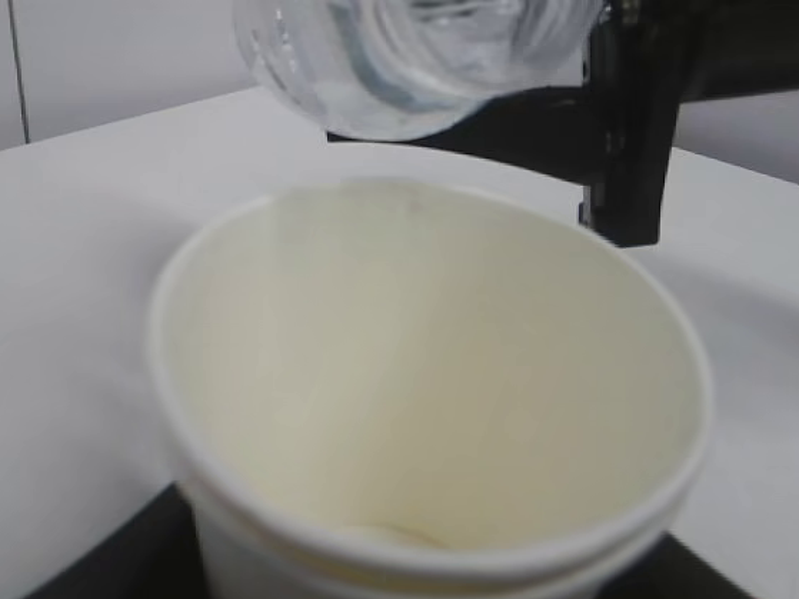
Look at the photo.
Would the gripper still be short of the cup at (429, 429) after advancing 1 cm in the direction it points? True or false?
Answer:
True.
